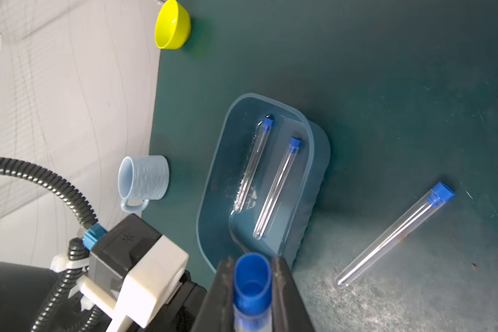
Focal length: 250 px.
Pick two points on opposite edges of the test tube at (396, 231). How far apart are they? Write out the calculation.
True size ≈ 15.9 cm
Opposite edges: (337, 284), (448, 187)
Size in pixels = √((448 − 337)² + (284 − 187)²) = 147 px
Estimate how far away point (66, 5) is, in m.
0.605
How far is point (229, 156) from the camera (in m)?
0.411
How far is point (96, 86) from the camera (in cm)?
65.3
